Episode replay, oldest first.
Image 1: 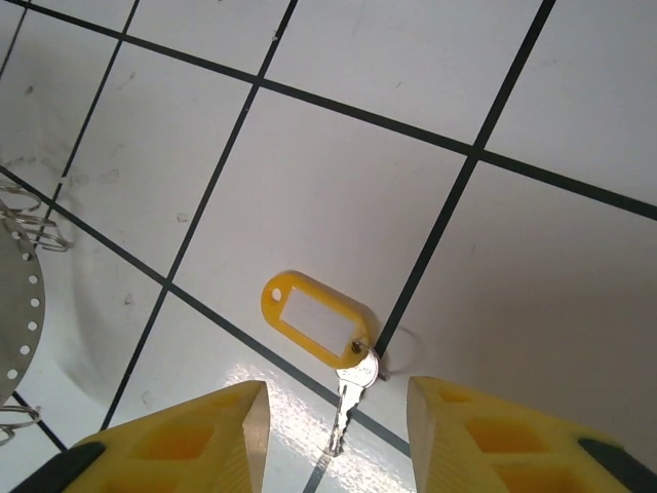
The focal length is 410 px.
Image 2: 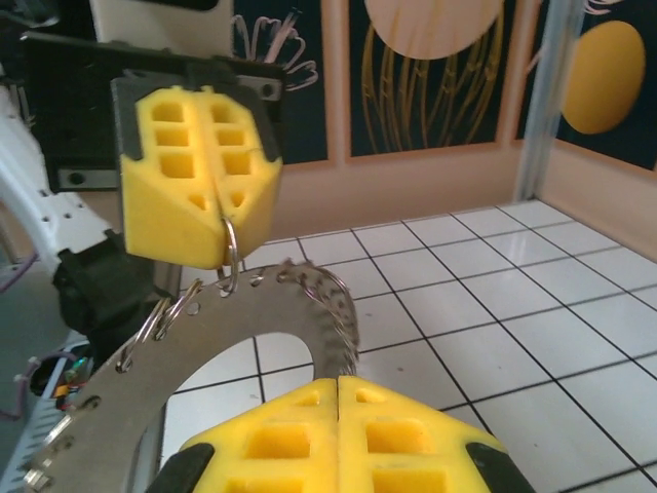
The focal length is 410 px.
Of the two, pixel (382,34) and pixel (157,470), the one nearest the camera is pixel (157,470).
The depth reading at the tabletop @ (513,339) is forty-eight centimetres.
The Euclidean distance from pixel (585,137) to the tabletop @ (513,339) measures forty-eight centimetres.
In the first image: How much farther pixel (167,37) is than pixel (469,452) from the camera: fourteen centimetres.
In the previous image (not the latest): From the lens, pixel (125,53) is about twenty-two centimetres away.
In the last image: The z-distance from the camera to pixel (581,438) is thirty-seven centimetres.
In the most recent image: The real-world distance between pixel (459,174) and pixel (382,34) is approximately thirty-one centimetres.
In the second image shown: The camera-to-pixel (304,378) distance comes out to forty-four centimetres.
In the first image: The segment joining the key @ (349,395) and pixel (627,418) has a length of eight centimetres.
